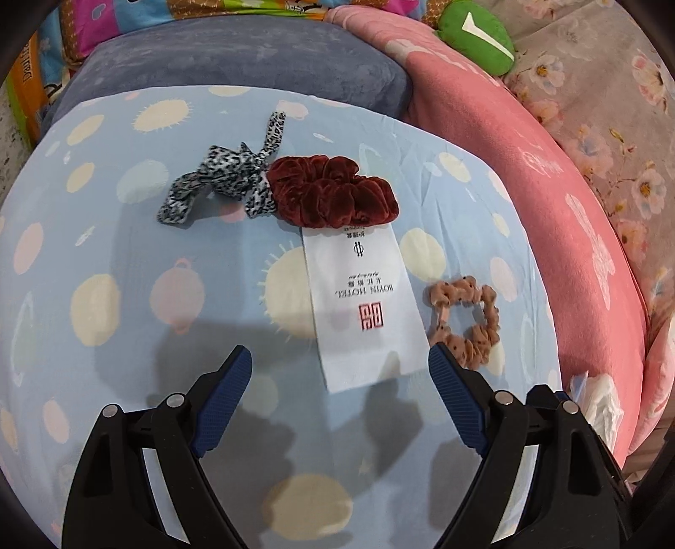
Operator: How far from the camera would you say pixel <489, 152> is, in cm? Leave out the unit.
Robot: 35.9
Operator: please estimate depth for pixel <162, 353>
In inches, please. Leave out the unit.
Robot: 4.5
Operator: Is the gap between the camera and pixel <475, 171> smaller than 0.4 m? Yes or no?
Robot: yes
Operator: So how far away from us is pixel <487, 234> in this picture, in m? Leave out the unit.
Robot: 0.245
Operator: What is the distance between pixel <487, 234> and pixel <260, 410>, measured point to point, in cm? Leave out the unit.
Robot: 26.4
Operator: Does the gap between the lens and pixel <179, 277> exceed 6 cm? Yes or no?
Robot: yes
